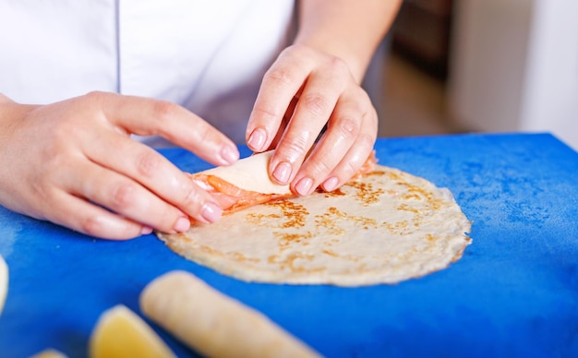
**Question:** Next: overall length of the round crepe at (335, 234). (in mm) Tell me briefly.
**Answer:** The true length of the round crepe at (335, 234), not its pixel size, is 180 mm.

**Question:** how far away is the round crepe at (335, 234) from the camera in this shot
(in mm) Tell me briefly.
**Answer:** The distance from the camera to the round crepe at (335, 234) is 572 mm.

